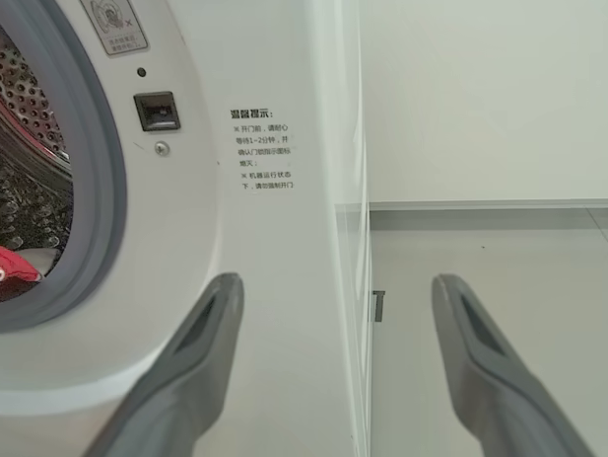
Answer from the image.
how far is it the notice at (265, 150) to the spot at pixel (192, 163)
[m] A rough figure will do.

0.05 metres.

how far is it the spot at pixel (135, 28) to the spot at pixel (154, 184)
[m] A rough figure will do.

0.08 metres.

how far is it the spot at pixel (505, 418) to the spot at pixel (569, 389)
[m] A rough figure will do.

0.67 metres.

